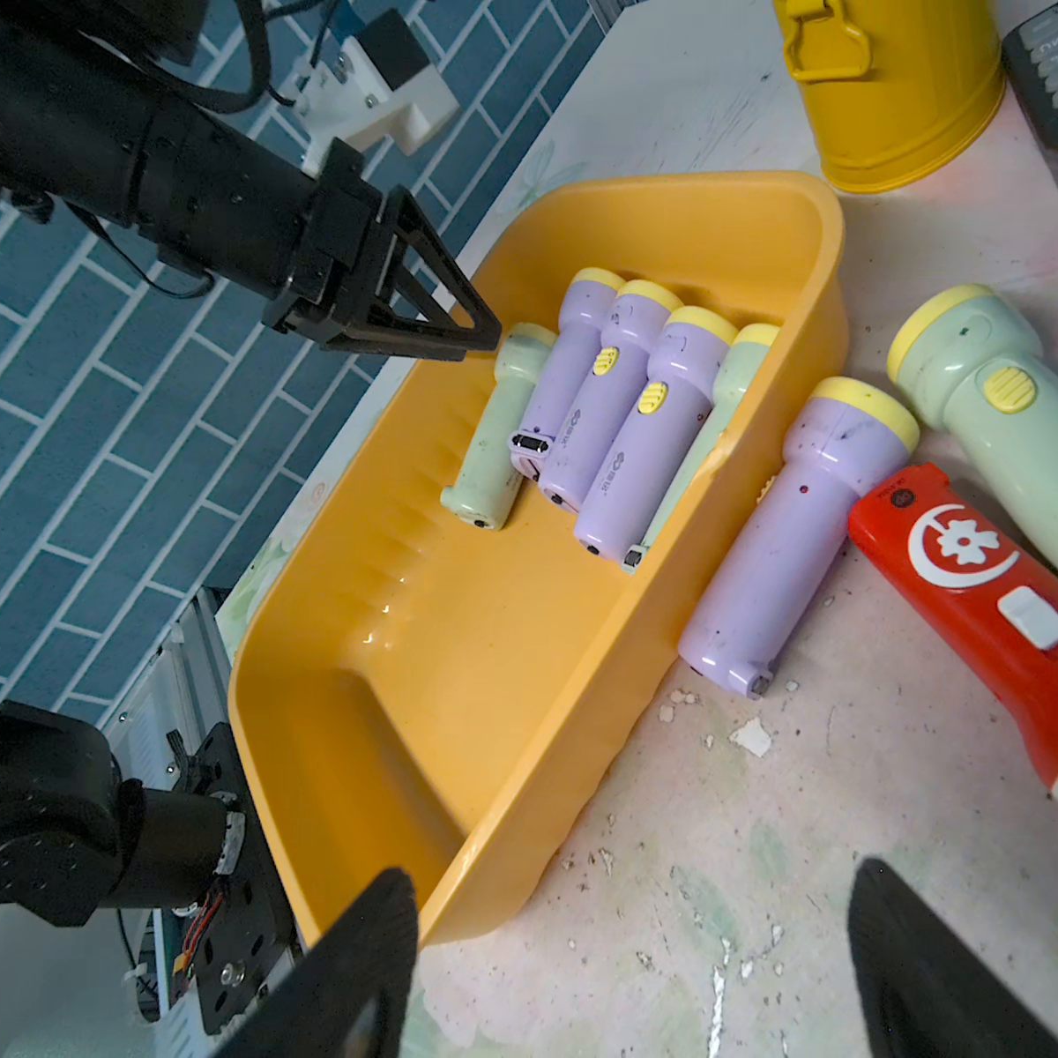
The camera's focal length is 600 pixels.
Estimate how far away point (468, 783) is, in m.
0.312
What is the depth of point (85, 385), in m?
0.501
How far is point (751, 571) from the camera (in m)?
0.230
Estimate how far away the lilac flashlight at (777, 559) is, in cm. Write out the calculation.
Physical size ≈ 11.9 cm
Edge pixels: (705, 676), (881, 393)
Size in pixels = √((881 − 705)² + (676 − 393)²) = 333 px
Distance = focal length × physical size ÷ size in pixels = 600 × 11.9 ÷ 333 = 21.4 cm
